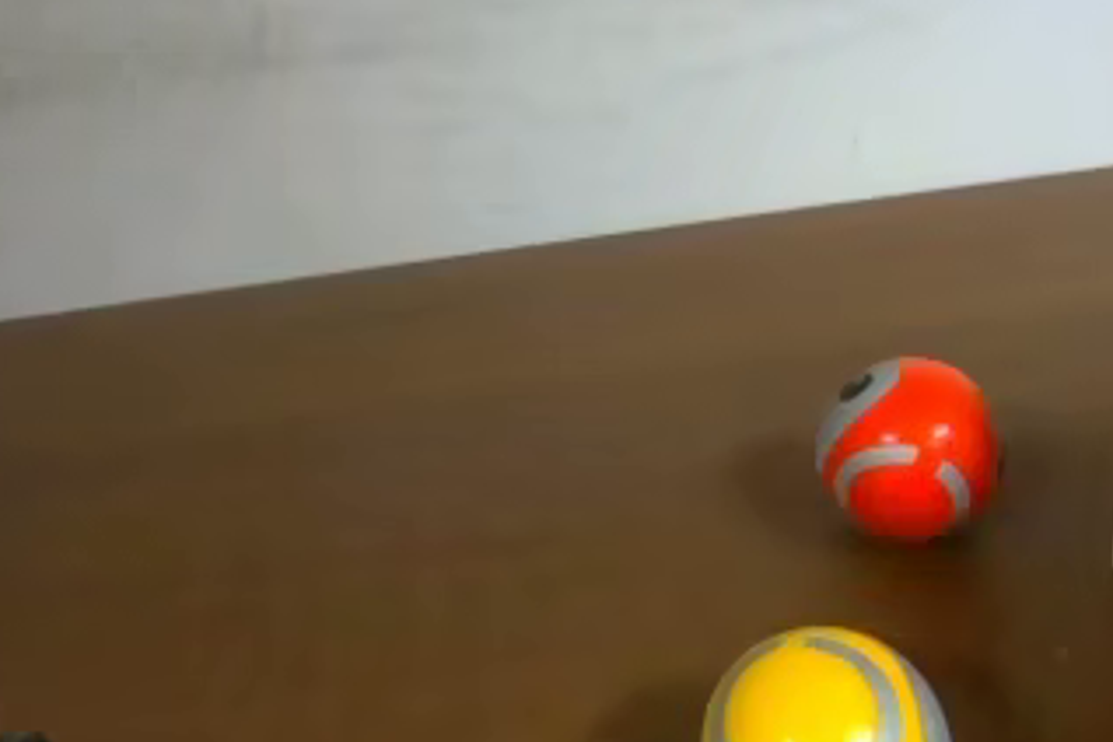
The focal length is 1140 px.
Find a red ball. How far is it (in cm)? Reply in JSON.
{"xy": [911, 446], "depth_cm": 34.8}
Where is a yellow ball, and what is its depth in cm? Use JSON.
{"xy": [824, 719], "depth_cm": 25.0}
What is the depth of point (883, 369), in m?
0.368
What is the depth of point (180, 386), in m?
0.540
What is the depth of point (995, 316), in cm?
49.6
